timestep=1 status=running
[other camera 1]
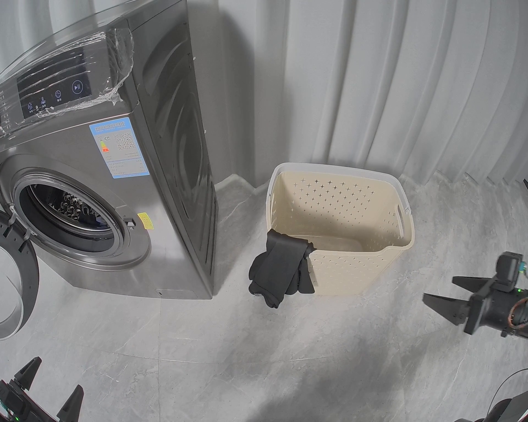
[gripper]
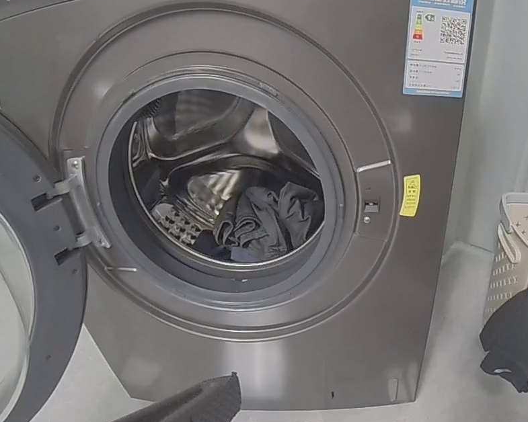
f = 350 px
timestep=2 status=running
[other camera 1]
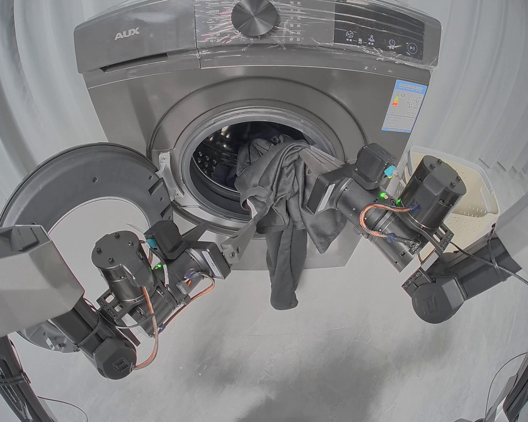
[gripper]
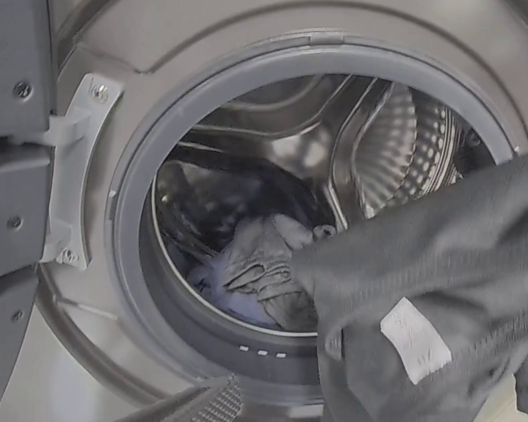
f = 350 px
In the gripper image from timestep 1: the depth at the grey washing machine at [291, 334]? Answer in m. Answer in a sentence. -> The camera is separated from the grey washing machine at [291, 334] by 0.532 m.
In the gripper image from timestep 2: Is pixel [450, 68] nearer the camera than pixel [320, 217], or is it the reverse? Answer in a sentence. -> Between pixel [450, 68] and pixel [320, 217], the one closer to the camera is pixel [450, 68].
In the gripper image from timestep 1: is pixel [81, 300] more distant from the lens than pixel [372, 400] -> Nope.
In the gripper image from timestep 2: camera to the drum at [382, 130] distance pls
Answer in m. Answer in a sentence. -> The distance from the camera to the drum at [382, 130] is 0.500 m.
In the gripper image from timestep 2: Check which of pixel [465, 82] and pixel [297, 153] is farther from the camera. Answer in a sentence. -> Comparing pixel [465, 82] with pixel [297, 153], the object at greater depth is pixel [297, 153].
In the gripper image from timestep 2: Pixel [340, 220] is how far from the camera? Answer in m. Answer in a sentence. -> The image puts pixel [340, 220] at a depth of 0.563 m.
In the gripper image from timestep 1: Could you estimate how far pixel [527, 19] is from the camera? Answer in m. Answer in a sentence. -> Looking through the camera, pixel [527, 19] is about 0.645 m away.
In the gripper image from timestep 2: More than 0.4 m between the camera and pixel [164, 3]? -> Nope.
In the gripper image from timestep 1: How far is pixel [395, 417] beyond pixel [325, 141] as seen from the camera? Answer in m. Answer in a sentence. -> Behind pixel [325, 141], at a greater camera distance, sits pixel [395, 417], by 0.211 m.
